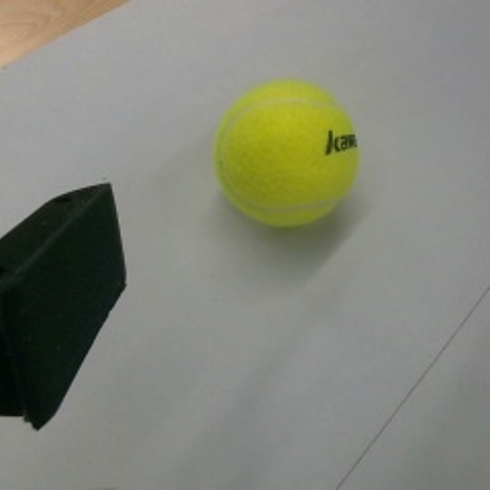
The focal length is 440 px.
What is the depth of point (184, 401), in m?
0.183
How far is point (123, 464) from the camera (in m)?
0.171
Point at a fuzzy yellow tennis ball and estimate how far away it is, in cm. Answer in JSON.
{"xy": [284, 141], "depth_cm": 17.5}
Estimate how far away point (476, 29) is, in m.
0.315
